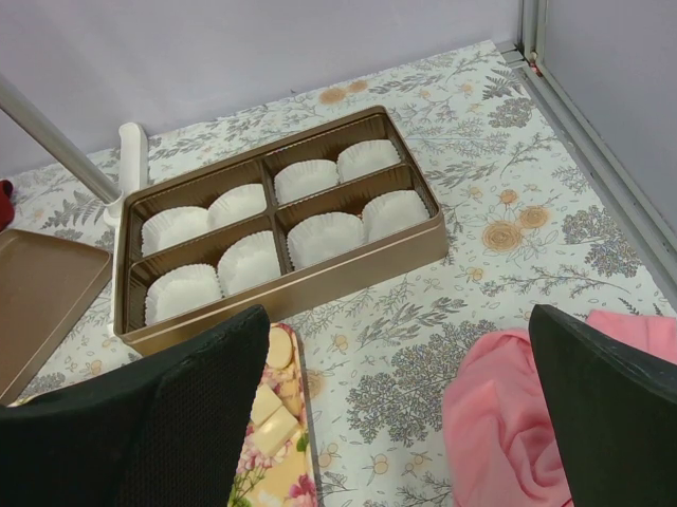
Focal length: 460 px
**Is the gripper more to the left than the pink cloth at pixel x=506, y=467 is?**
yes

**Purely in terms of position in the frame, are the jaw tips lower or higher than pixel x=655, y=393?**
higher

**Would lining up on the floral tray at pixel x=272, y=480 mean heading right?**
no

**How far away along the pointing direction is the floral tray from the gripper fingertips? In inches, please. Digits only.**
0.6

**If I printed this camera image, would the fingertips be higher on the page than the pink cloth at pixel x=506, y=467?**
yes

